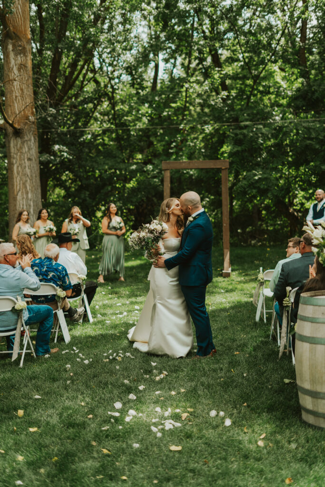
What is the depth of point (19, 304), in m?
5.191
